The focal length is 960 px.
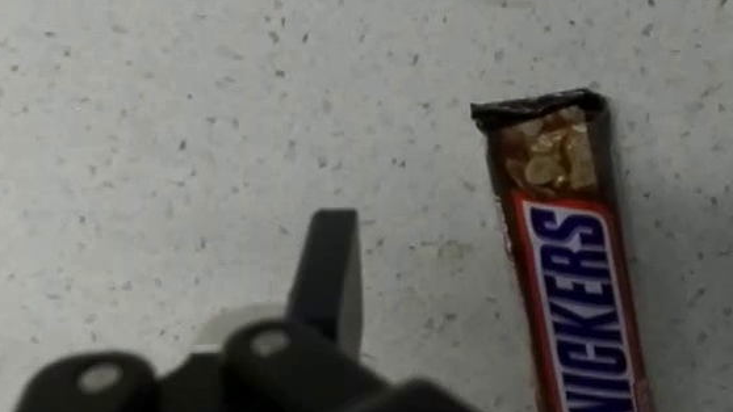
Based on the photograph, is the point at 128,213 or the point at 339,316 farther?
the point at 128,213

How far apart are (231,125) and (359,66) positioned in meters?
0.040

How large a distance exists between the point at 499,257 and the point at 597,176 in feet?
0.130

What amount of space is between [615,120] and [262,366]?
0.568ft

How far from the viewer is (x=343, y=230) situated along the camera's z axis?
14.8 centimetres

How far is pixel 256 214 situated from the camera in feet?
0.912

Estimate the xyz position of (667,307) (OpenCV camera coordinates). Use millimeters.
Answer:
(87, 29, 275)

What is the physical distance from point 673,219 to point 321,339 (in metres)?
0.174

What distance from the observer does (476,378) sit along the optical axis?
0.286m

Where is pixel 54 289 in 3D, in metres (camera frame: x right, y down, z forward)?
(-0.090, 0.024, 0.291)

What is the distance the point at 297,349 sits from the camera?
0.384 feet

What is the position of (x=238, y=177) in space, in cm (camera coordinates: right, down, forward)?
(-3.6, -0.8, 27.5)

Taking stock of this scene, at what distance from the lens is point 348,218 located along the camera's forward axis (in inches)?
6.06

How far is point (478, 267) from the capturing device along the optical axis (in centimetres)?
27.6

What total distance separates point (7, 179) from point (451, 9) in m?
0.135

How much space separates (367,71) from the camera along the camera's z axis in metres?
0.263

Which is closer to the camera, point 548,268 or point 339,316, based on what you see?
point 339,316

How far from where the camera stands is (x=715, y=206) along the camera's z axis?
265 mm

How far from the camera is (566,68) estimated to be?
258 millimetres

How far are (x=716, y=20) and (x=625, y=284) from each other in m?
0.075
